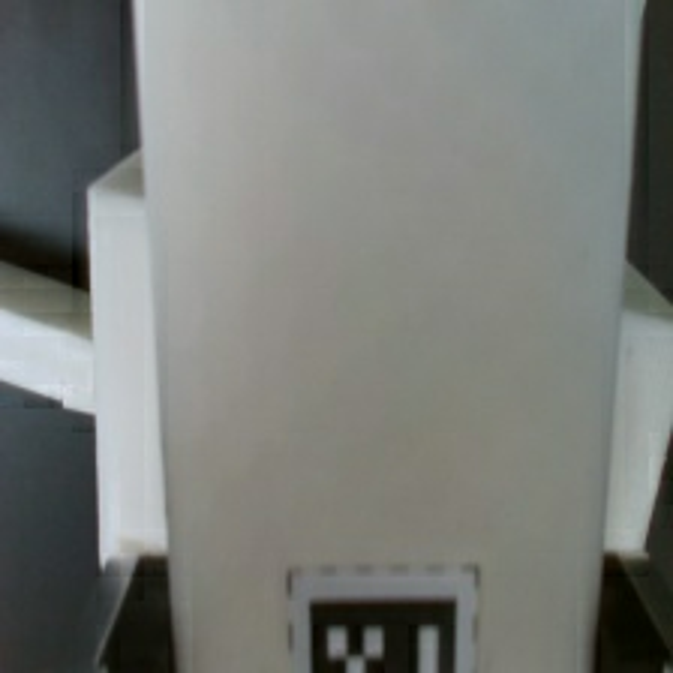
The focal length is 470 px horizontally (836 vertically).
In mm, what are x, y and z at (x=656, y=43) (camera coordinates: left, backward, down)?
(-138, -208, -71)

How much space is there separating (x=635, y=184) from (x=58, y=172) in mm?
272

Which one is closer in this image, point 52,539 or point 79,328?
point 79,328

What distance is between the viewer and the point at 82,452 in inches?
10.16

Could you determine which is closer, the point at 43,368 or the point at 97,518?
the point at 43,368

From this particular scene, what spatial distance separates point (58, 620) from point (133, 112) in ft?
0.588

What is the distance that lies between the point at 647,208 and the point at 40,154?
287 millimetres

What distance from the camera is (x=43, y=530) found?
26.9 cm

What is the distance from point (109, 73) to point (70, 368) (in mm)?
79

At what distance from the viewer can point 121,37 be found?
0.216m

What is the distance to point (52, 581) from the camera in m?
0.276

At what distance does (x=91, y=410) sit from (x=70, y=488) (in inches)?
2.17

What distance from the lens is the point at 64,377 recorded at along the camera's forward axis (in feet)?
0.729

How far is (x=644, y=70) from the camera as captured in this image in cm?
21.0

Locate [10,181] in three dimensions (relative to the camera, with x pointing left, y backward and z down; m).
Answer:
(0.160, -0.230, -0.041)

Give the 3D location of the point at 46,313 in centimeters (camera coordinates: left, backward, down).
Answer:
(13.6, -22.1, -0.4)

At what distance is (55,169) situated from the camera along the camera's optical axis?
9.00 inches

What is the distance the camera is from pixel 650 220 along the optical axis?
223 millimetres

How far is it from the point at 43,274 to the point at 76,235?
2.2 centimetres

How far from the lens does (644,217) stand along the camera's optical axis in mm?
223
